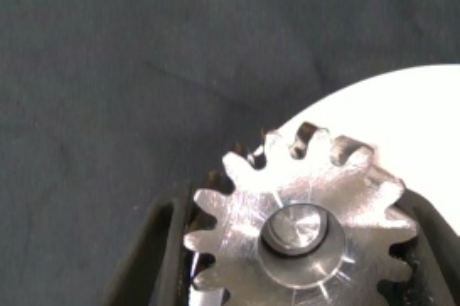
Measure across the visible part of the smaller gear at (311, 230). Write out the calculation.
Real size ≈ 3.9 cm
Endpoints: (224, 299), (386, 171)
Size in the image = √((386 − 224)² + (299 − 171)²) = 206 px
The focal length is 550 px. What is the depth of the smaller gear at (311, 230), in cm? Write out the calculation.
Depth = focal length × real size ÷ size in the image = 550 × 3.9 ÷ 206 = 10.4 cm
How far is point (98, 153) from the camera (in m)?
0.148
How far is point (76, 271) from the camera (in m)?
0.152
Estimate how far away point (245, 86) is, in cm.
14.7
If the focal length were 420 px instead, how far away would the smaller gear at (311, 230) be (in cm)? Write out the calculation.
Depth = focal length × real size ÷ size in the image = 420 × 3.9 ÷ 206 = 8.0 cm
